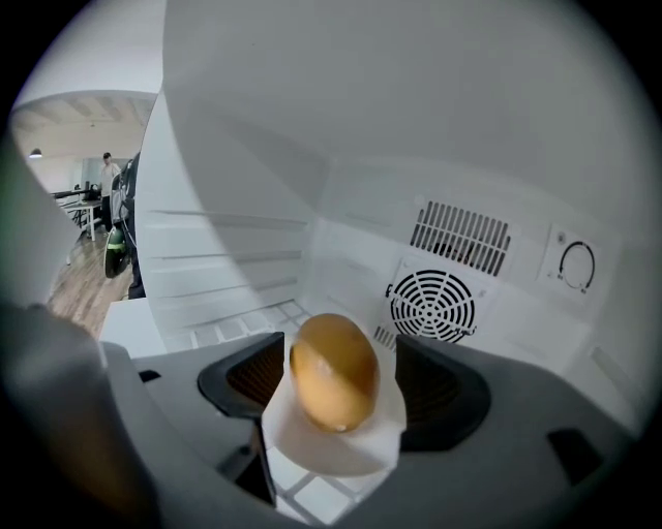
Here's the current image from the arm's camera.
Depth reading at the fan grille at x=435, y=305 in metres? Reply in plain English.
The camera is 0.133m from the fan grille at x=435, y=305.
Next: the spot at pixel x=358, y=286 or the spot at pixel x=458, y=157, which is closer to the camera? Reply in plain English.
The spot at pixel x=458, y=157, it seems.
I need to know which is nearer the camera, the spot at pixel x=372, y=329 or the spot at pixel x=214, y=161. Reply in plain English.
The spot at pixel x=214, y=161 is in front.
